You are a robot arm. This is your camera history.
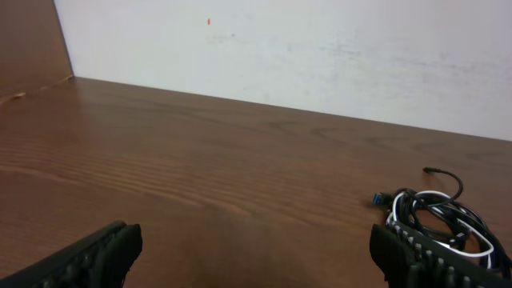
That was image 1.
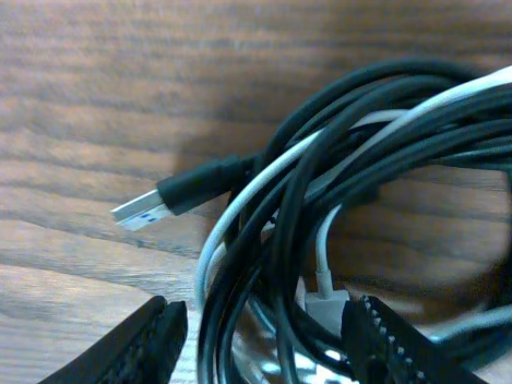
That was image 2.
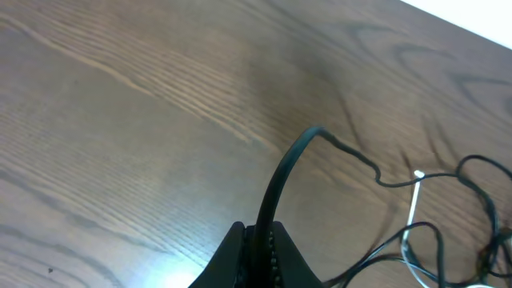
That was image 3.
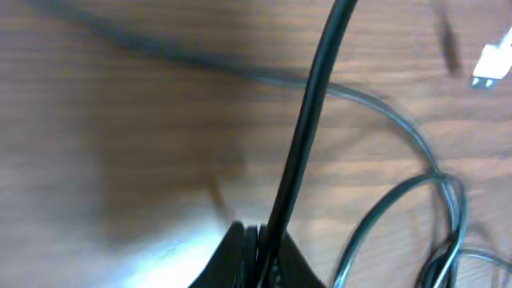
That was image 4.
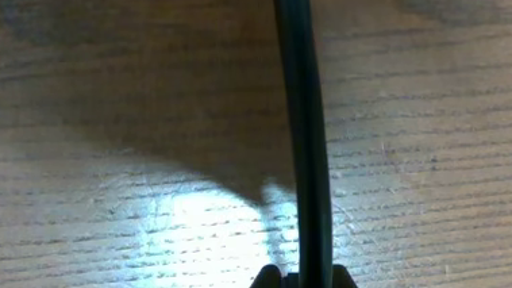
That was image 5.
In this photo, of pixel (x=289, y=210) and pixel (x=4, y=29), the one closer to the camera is pixel (x=4, y=29).
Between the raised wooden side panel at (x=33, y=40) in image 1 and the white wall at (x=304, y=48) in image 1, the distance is 0.575 metres.
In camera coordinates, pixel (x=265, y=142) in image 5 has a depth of 0.107 metres.
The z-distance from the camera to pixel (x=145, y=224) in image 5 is 0.112 metres.
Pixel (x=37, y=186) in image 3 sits 0.351 metres from the camera.
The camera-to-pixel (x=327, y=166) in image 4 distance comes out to 0.138 metres.
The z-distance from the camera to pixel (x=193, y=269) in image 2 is 0.123 metres.
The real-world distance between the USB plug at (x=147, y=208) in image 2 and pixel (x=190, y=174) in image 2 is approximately 0.019 metres.
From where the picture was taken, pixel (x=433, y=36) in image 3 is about 0.443 metres away.
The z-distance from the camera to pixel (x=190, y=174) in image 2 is 0.110 metres.
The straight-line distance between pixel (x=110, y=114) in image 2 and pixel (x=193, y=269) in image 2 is 0.060 metres.
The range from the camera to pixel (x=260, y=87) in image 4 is 0.124 metres.
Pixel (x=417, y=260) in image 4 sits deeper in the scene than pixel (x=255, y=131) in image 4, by 0.037 metres.
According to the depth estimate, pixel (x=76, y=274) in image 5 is 0.116 metres from the camera.
